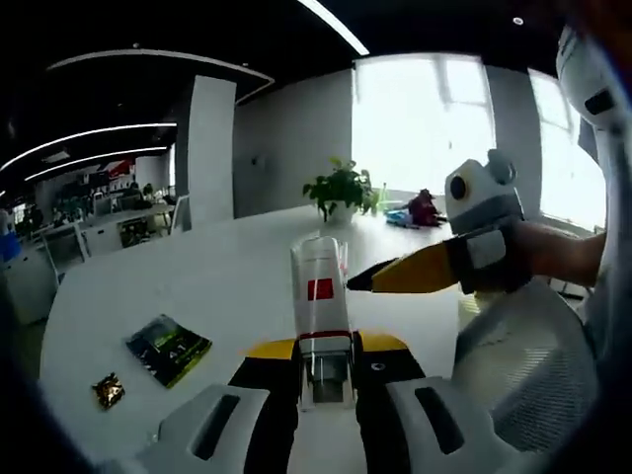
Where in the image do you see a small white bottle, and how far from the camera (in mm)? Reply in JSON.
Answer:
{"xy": [318, 291], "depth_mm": 114}

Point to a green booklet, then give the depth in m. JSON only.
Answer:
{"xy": [168, 344], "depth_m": 0.249}

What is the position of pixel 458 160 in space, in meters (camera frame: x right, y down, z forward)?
(1.563, -0.863, 1.872)

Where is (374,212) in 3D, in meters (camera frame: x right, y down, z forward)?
(0.391, -0.173, 1.464)

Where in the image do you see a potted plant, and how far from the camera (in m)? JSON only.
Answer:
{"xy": [341, 188], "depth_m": 1.014}

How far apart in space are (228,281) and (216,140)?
2.730m

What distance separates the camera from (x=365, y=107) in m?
2.254

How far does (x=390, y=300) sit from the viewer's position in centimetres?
42.1

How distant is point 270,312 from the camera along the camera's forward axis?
1.257 ft

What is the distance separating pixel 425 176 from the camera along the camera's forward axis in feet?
7.003

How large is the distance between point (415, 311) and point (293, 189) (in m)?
2.821

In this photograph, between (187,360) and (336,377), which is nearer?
(336,377)

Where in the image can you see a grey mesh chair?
(533, 365)

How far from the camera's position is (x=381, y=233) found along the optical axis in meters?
0.941

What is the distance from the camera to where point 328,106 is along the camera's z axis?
2.454m

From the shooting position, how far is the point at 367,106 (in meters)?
2.238

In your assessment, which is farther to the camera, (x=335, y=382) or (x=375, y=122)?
(x=375, y=122)

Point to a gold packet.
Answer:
(107, 390)

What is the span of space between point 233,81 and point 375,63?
84.30 inches

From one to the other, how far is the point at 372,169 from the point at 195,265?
7.615ft

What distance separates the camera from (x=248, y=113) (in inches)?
123.88

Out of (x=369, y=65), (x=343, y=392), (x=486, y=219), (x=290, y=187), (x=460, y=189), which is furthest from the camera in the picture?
(x=290, y=187)
